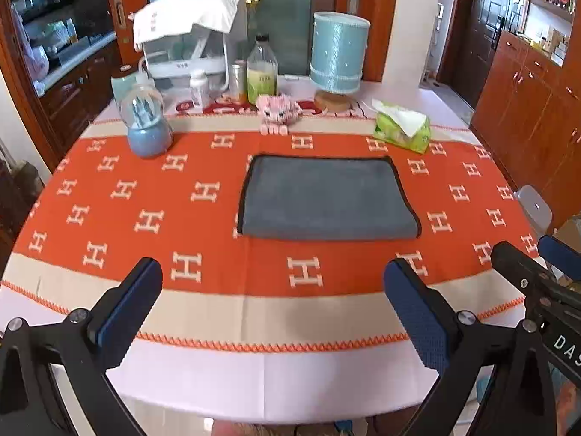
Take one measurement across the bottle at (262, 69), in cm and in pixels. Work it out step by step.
Real size ≈ 7.3 cm
Opposite edges: (246, 69), (278, 69)
Size in the image = 278 - 246 = 32 px
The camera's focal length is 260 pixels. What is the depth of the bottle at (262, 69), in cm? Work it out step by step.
Distance from the camera = focal length * real size / size in the image = 260 * 7.3 / 32 = 59.3 cm
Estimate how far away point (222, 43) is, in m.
0.622
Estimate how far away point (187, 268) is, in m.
0.360
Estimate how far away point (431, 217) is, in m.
0.419
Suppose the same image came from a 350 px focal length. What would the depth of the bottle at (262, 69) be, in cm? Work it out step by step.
Distance from the camera = focal length * real size / size in the image = 350 * 7.3 / 32 = 79.8 cm
